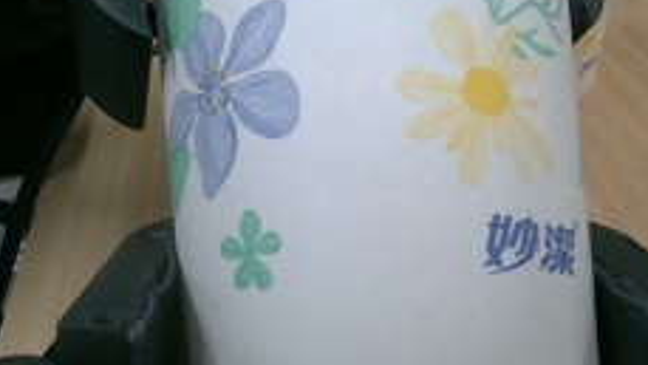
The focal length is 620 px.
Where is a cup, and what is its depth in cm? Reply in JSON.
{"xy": [369, 80], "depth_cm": 6.9}
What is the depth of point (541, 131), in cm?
7.3
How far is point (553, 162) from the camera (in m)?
0.073
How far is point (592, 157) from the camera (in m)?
0.279
